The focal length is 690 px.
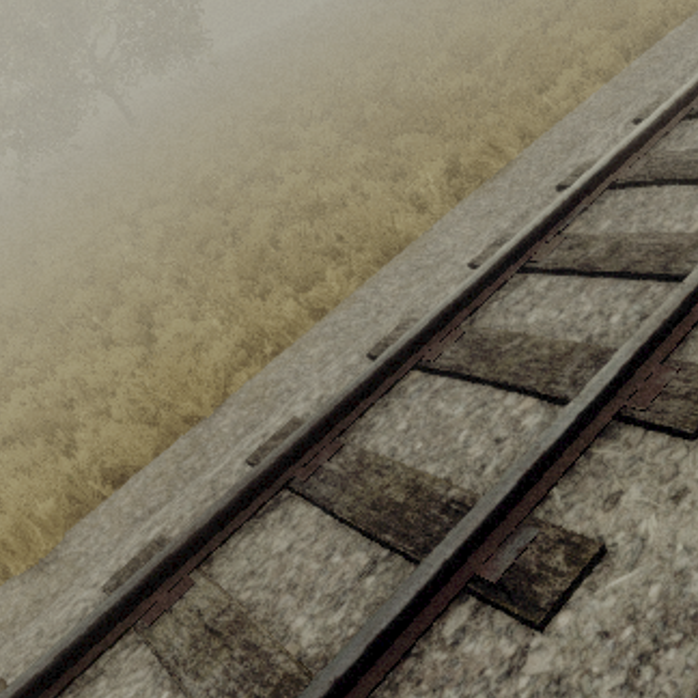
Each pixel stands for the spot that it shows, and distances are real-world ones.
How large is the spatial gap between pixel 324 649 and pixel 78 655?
150cm

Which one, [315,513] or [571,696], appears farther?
[315,513]

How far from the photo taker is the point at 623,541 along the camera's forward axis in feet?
9.79

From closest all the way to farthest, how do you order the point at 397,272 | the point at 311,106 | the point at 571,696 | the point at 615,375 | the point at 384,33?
the point at 571,696 → the point at 615,375 → the point at 397,272 → the point at 311,106 → the point at 384,33

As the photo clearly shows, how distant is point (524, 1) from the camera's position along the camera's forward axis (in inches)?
582

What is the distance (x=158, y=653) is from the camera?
3.51m

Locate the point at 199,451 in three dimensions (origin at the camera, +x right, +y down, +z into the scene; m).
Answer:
(-1.21, 0.85, 5.50)

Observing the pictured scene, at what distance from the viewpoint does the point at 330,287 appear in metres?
7.26

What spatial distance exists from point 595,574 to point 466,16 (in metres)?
15.8

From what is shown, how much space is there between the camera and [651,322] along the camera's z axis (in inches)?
149

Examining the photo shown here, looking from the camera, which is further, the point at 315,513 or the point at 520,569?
the point at 315,513

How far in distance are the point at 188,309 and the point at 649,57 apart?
6520 millimetres

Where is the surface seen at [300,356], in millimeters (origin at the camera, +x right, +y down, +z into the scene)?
(-434, 93, 6109)

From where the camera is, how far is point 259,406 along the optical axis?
5695mm

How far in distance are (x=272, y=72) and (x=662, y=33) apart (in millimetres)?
16416

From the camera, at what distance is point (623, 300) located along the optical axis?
4478 millimetres

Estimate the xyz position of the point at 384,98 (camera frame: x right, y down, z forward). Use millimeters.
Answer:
(660, -4686, 13543)

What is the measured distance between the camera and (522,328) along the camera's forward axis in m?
4.71

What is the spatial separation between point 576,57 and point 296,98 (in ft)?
28.0

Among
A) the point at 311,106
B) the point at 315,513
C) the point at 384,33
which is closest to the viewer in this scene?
the point at 315,513

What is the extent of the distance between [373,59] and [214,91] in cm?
1193

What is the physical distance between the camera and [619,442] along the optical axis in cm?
347

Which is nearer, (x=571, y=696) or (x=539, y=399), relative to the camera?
(x=571, y=696)
